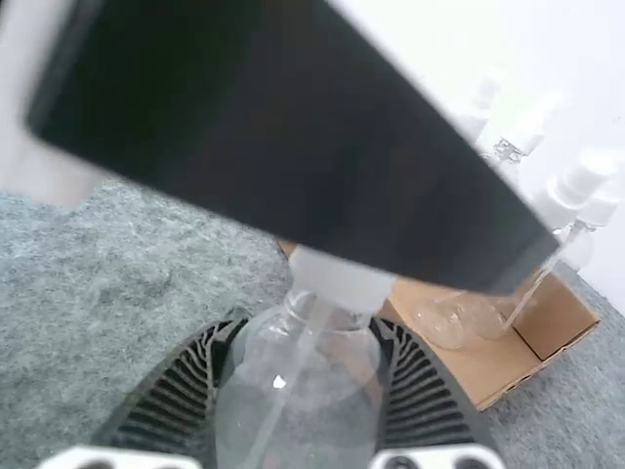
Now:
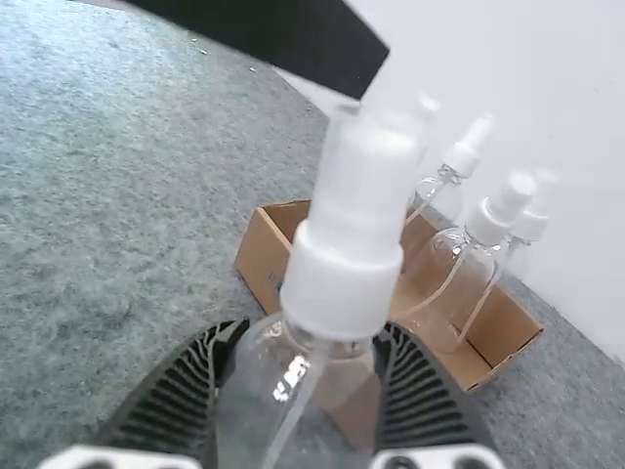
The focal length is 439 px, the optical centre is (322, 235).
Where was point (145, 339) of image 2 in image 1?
[184, 309]
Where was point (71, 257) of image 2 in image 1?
[114, 222]
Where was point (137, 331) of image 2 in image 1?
[177, 301]
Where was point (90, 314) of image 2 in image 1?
[132, 281]
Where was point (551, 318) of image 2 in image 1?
[602, 308]
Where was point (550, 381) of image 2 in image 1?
[599, 375]
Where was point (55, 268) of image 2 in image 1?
[97, 233]
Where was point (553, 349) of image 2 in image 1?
[603, 341]
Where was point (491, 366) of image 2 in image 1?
[539, 357]
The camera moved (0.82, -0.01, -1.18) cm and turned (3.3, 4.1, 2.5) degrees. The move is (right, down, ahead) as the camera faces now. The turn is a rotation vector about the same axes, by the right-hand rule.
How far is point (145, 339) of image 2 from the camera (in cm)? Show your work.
In image 1: (184, 309)
Lens distortion: small
With the camera's turn undone = (184, 309) rotated by (-3.3, -4.1, -2.5) degrees = (151, 344)
Disparity in x = 151 - 145 = 6 px, too small to triangulate
Depth ~ 23.7 cm
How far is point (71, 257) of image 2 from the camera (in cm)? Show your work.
In image 1: (114, 222)
Lens distortion: small
With the camera's turn undone = (114, 222) rotated by (-3.3, -4.1, -2.5) degrees = (74, 257)
Disparity in x = 74 - 71 = 3 px, too small to triangulate
Depth ~ 25.8 cm
